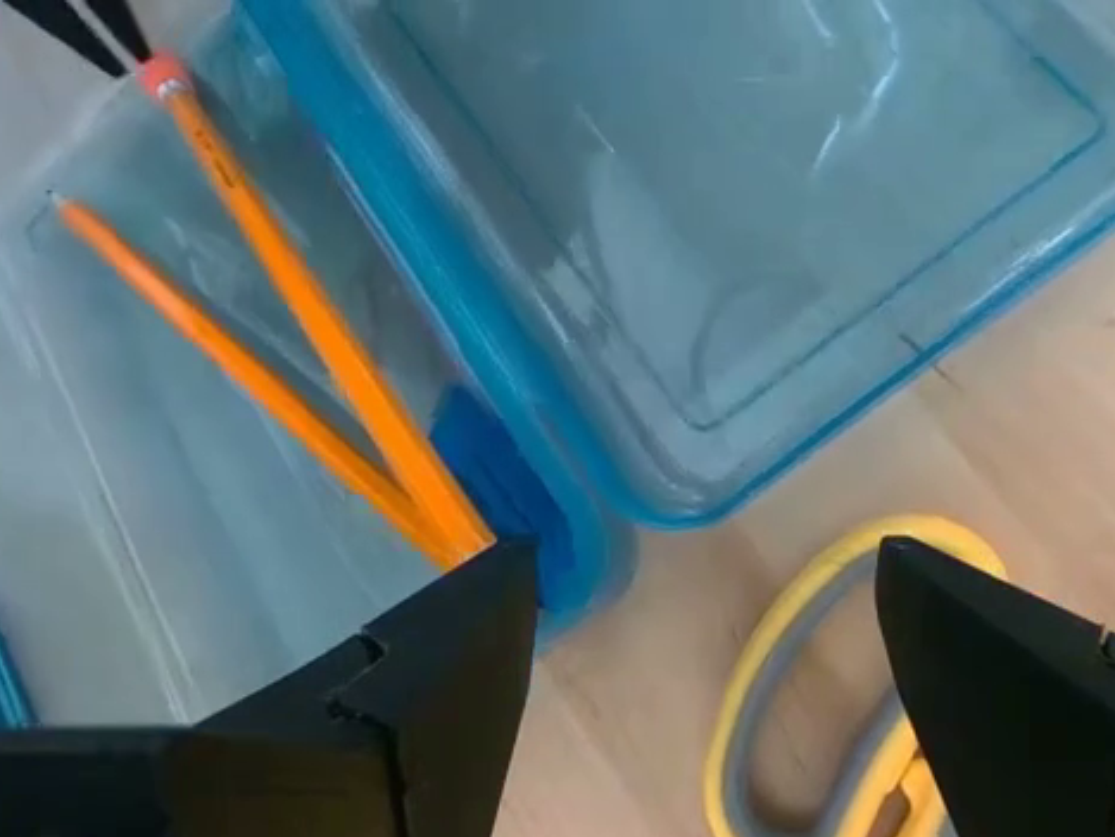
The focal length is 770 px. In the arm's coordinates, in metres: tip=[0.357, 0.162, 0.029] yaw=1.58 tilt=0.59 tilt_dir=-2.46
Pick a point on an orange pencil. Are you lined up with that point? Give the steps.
Orange pencil: at (191, 322)
Where the gripper would land: (778, 549)
Offset right in the image ≈ -0.153 m
Offset up in the image ≈ 0.054 m
Image right, in the arm's axes = (cos(yaw), sin(yaw)) = (cos(1.58), sin(1.58)) = (-0.009, 1.000)
Image up, in the arm's axes = (-sin(yaw), cos(yaw)) = (-1.000, -0.009)
Move = offset right × image right + offset up × image up = -0.153 × (-0.009, 1.000) + 0.054 × (-1.000, -0.009) = (-0.053, -0.153) m
New position = tip + move = (0.357, 0.162) + (-0.053, -0.153) = (0.304, 0.009) m
Distance to move = √((-0.053)² + (-0.153)²) = 0.162 m
Lined up (within 0.02 m)? 0.162 ≥ 0.02, so no
